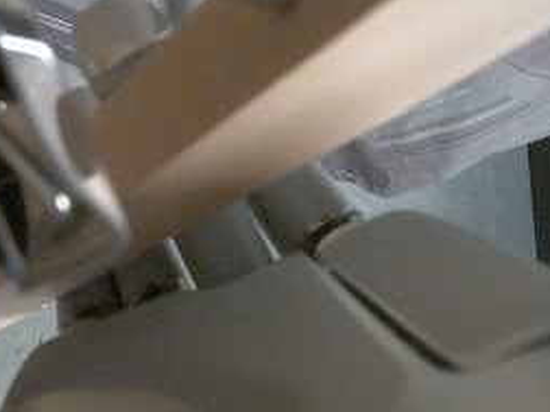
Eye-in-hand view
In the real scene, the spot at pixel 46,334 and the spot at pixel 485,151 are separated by 0.685 m, point to point.
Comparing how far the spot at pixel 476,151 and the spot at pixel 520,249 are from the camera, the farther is the spot at pixel 520,249.
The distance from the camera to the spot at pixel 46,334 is 0.733 m.
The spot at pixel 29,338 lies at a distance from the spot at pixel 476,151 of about 0.702 m.
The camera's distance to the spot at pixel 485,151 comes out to 0.799 m.
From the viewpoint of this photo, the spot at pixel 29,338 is 0.716 m away.
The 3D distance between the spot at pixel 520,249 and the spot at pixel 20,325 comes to 1.302 m.
